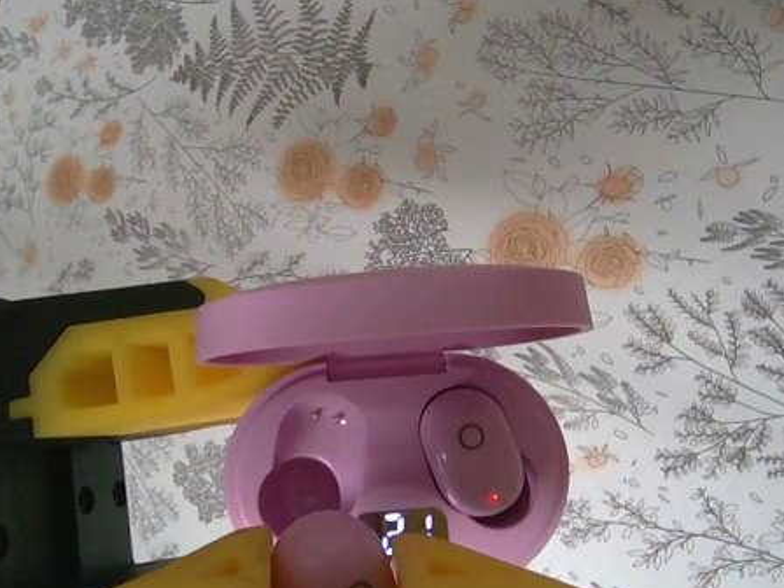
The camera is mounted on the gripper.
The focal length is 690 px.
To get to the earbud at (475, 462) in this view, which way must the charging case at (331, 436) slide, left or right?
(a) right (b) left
a
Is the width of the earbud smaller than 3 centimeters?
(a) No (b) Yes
b
